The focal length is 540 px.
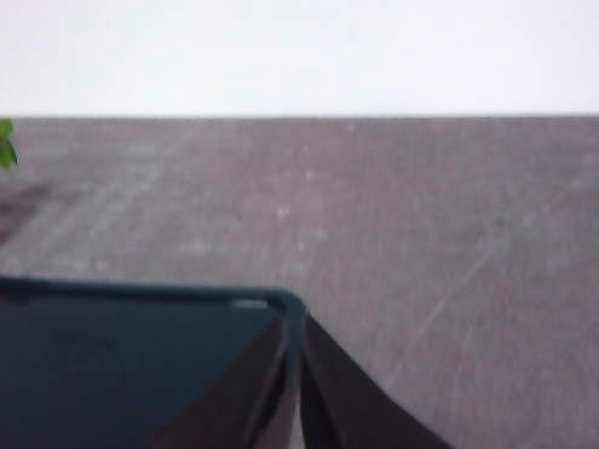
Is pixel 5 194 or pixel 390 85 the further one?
pixel 390 85

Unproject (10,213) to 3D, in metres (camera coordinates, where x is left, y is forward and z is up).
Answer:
(0.271, 0.509, 0.010)

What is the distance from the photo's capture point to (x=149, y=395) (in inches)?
11.95

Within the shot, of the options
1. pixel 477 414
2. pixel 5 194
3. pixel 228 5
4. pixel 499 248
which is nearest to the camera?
pixel 477 414

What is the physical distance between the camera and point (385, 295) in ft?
1.25

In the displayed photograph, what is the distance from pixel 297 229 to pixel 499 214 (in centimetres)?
17.5

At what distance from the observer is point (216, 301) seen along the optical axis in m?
0.38

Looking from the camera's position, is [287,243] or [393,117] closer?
[287,243]

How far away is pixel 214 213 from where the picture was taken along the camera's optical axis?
0.50 metres

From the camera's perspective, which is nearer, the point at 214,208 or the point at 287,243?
the point at 287,243

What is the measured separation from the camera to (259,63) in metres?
0.68

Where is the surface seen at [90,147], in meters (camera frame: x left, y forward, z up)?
(0.258, 0.667, 0.096)

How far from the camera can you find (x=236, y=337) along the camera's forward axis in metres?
0.34

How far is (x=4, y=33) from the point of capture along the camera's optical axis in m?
0.69

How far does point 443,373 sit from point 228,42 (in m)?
0.50

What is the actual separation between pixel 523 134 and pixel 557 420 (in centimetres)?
44.3

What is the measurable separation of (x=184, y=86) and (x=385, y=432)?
2.234 feet

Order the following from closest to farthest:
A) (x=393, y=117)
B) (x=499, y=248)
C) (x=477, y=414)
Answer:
1. (x=477, y=414)
2. (x=499, y=248)
3. (x=393, y=117)

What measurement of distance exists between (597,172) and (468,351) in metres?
0.32

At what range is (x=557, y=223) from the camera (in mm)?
460

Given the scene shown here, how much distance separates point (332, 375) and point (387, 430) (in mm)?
17

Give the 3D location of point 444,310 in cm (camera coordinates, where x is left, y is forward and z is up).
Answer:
(-9.6, 36.6, -5.7)

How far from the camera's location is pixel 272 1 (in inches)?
25.41
